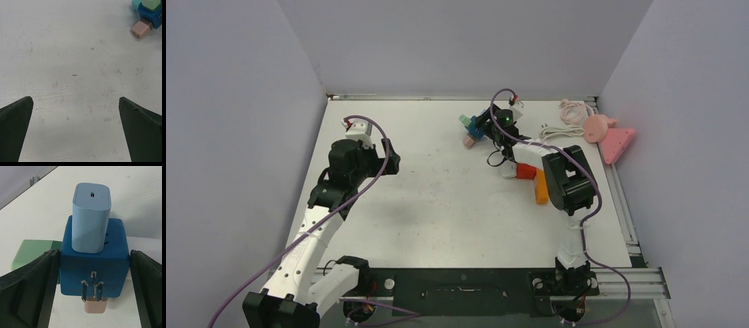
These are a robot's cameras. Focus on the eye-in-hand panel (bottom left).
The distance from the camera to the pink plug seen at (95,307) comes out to 18.6 cm.
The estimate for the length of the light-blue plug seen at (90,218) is 5.2 cm.
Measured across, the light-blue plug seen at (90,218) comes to 2.5 cm.
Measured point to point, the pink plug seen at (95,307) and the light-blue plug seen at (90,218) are 11.5 cm apart.
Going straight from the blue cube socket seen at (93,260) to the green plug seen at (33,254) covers 6.5 cm.
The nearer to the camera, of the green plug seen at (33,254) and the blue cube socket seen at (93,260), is the blue cube socket.
